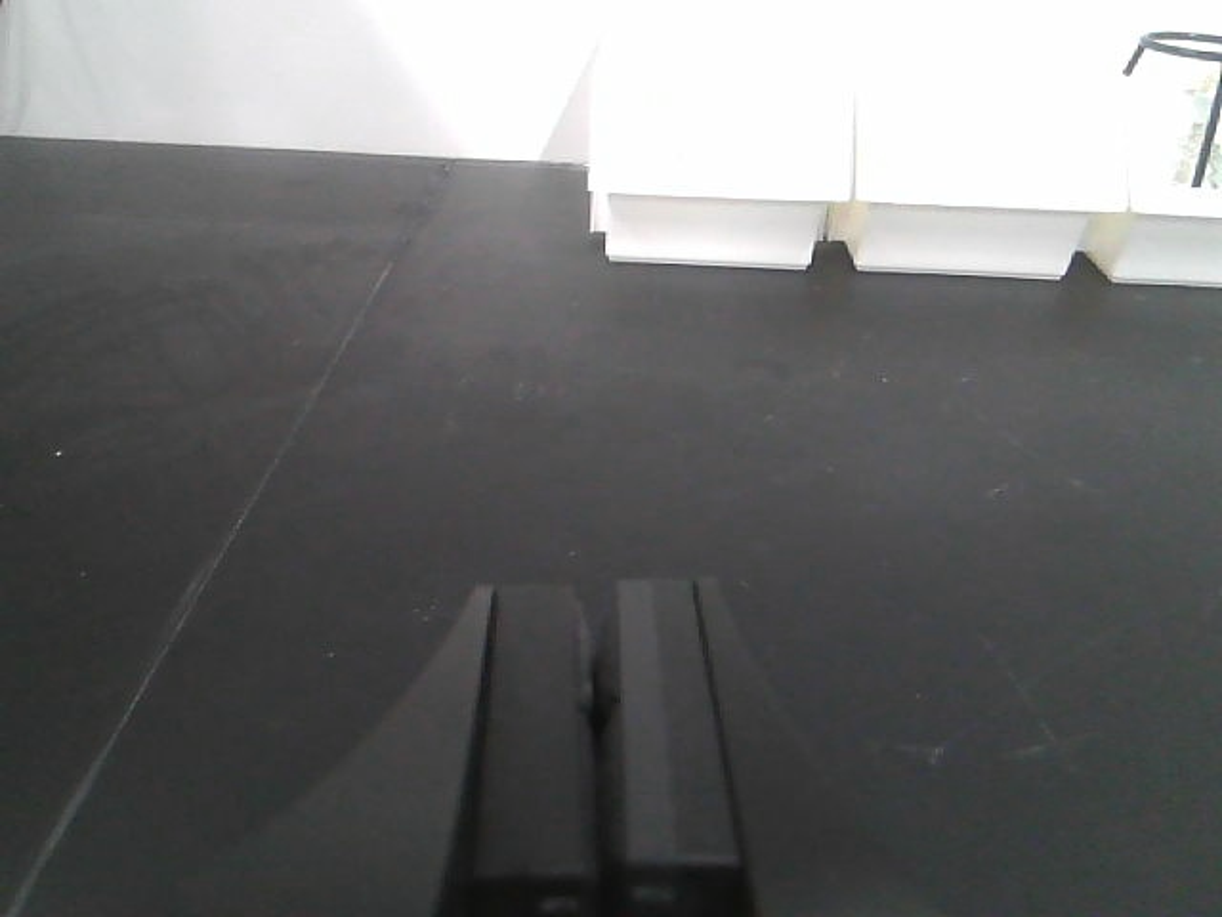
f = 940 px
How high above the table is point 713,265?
Its height is 0.0 cm.
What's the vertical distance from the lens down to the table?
It's 23.6 cm up.
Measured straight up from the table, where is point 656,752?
It's 16.5 cm up.
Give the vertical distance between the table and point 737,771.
It's 16.8 cm up.
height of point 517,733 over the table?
Its height is 16.3 cm.
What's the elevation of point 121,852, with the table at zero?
It's 0.0 cm up.
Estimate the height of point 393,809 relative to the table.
Its height is 17.1 cm.
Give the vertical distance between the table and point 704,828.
It's 16.7 cm up.
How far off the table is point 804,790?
Its height is 16.9 cm.
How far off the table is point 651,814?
It's 16.7 cm up.
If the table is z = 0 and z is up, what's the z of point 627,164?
Its height is 6.6 cm.
